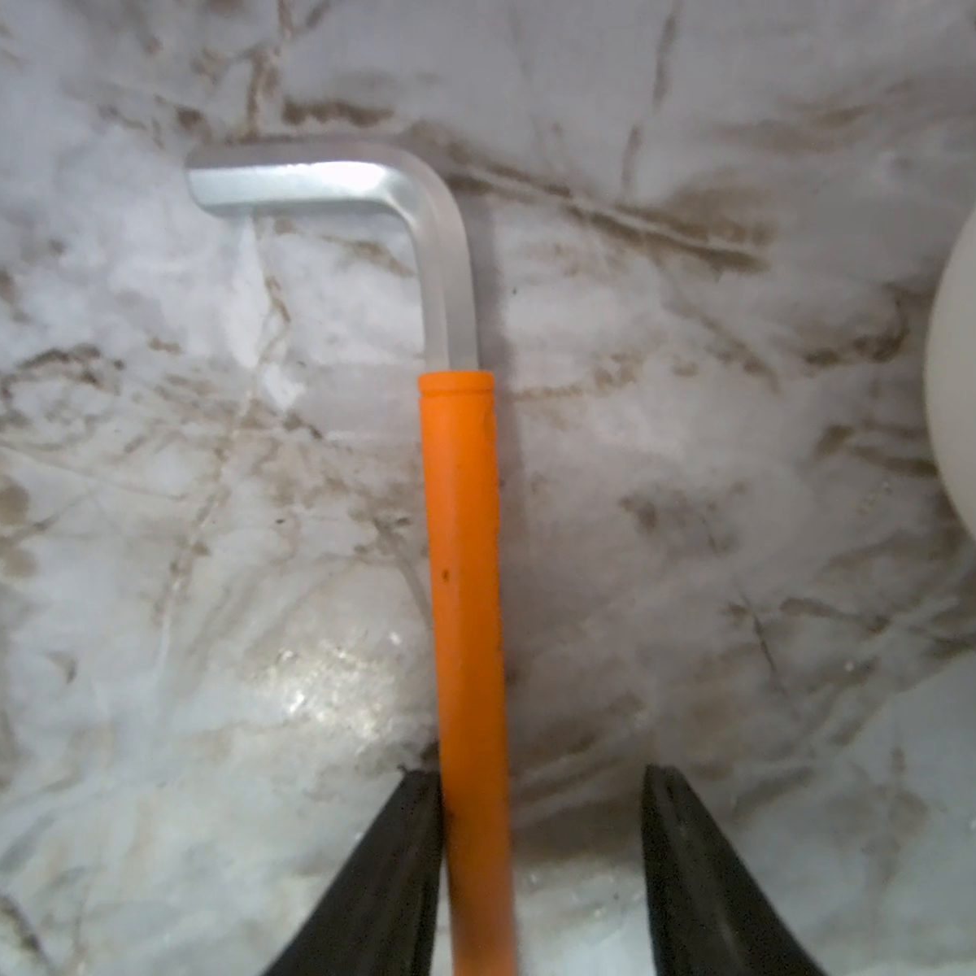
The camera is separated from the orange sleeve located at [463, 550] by 3 inches.
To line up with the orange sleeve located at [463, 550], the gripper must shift left.
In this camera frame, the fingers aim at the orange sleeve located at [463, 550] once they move up.
